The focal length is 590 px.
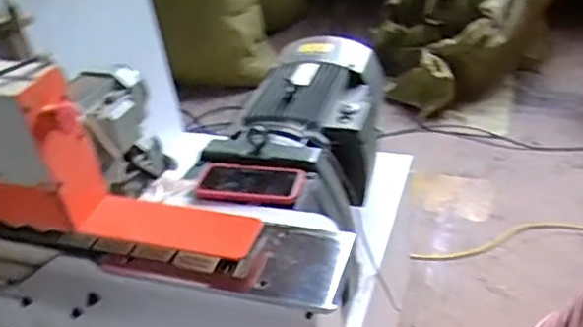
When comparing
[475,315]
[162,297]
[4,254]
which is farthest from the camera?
[475,315]

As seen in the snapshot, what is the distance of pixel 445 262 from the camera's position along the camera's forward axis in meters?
2.223

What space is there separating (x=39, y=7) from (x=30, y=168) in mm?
919

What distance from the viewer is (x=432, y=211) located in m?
2.462

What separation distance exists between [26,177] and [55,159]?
6.6 centimetres

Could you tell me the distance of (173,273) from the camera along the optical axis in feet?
2.764

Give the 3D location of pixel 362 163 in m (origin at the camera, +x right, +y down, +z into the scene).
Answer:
(0.153, -0.001, 1.261)

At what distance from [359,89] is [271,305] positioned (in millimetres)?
723

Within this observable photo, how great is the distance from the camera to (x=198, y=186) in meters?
1.010

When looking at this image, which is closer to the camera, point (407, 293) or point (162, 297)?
point (162, 297)

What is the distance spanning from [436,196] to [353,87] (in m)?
1.281

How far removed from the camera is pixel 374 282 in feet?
4.046

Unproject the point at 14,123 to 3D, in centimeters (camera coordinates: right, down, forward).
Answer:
(-36.3, -5.2, 77.9)

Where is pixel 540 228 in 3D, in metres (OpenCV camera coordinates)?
(0.952, 0.251, 2.247)

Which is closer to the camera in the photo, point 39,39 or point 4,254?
point 4,254

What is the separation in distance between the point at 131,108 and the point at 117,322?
14.26 inches

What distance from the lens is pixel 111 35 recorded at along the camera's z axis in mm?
1694

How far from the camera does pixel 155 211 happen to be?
88.4 cm

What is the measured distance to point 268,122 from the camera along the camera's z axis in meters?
1.182

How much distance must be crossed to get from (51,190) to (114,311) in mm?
239

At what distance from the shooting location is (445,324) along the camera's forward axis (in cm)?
202.8

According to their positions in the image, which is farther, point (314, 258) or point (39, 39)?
point (39, 39)

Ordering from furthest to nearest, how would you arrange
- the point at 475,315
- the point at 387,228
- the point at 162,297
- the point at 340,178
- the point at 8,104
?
1. the point at 475,315
2. the point at 387,228
3. the point at 340,178
4. the point at 162,297
5. the point at 8,104
